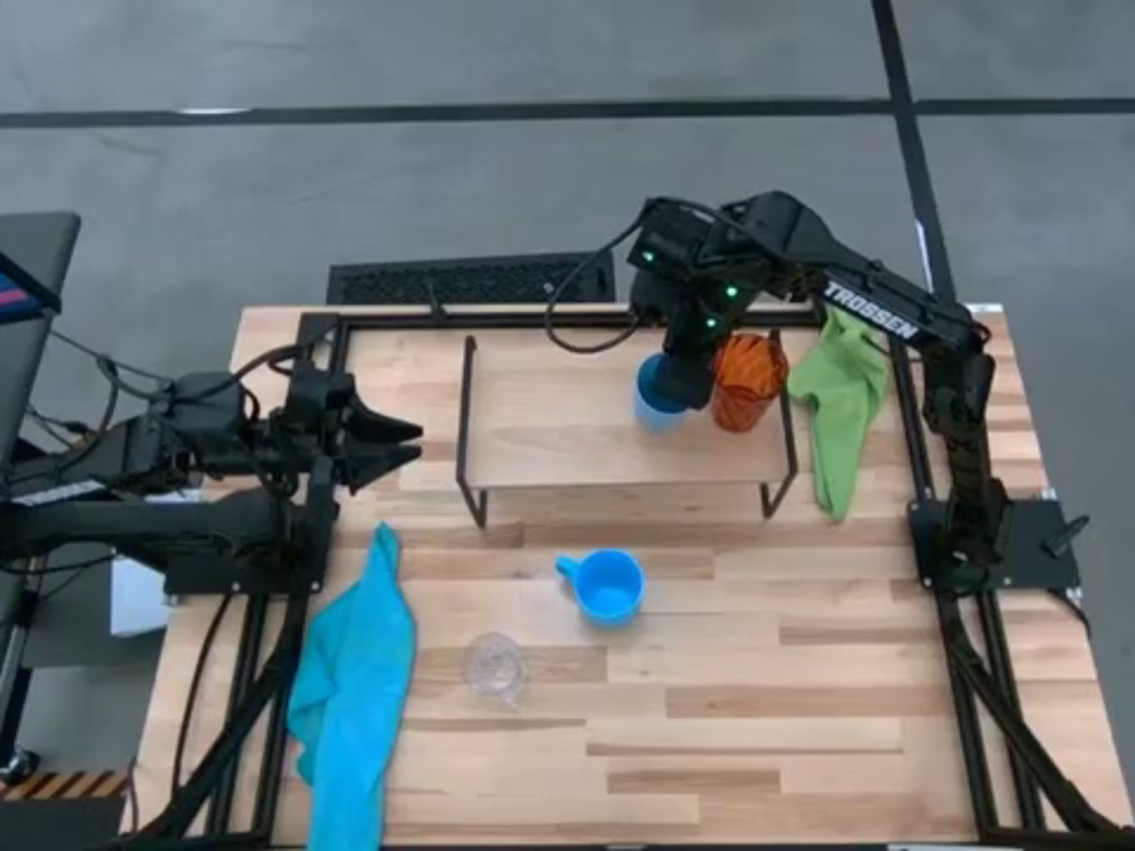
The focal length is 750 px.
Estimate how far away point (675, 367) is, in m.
0.773
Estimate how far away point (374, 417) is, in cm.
77.9
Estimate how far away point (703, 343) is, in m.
0.800
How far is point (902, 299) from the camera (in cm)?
66.1
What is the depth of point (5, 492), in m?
0.735
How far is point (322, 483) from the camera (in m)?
0.675
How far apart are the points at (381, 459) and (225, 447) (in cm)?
13.9
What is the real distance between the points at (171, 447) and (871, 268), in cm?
65.5
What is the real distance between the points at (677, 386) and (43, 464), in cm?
63.2
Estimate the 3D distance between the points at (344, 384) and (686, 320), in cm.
36.7
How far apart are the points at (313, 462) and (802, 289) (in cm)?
47.0
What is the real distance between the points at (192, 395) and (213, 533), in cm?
29.9
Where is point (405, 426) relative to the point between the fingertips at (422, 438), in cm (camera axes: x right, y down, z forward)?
-1.9, -1.2, 0.8
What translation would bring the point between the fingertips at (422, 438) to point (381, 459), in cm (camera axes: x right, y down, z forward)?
-3.3, 2.1, -2.9
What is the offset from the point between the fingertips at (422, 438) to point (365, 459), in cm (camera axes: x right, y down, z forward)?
-4.8, 2.0, -3.2
